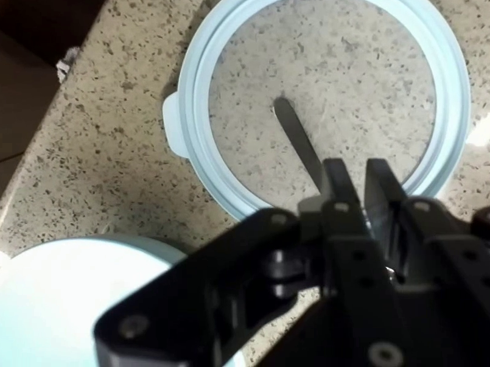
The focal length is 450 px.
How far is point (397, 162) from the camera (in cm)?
30.4
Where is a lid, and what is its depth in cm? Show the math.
Location: (325, 36)
Opposite edges: (165, 101), (465, 66)
Span in pixels = √((465 - 165)² + (101 - 66)²) = 302 px
Physical span ≈ 19.4 cm
Distance = focal length · physical span / span in pixels = 450 · 19.4 / 302 = 28.9 cm
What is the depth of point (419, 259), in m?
0.124
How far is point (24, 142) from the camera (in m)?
0.805
